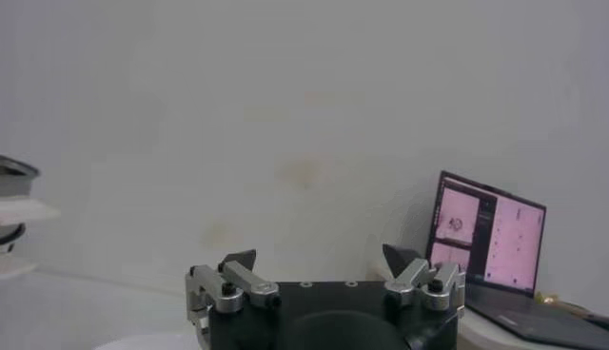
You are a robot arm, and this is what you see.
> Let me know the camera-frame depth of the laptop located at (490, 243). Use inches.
31.1
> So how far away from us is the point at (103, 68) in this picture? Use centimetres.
61.0
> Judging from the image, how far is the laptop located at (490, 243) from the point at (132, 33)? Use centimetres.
94.6
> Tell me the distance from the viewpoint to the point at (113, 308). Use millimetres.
533
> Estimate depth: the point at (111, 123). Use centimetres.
61.6
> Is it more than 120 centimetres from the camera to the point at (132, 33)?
no
